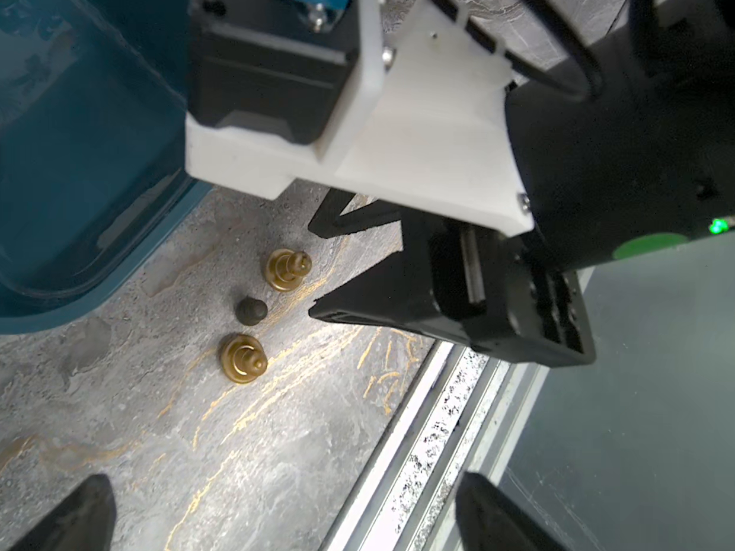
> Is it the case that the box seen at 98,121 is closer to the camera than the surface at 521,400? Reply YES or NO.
YES
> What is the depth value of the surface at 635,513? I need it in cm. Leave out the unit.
35.3
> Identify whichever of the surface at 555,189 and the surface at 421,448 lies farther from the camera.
surface at 421,448
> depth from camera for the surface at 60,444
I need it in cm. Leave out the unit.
17.0
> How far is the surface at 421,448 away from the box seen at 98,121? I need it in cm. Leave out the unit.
26.8
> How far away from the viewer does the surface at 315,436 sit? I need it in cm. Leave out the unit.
23.8
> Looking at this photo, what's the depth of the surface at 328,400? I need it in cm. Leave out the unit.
24.4
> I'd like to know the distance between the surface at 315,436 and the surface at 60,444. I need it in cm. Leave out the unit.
13.6
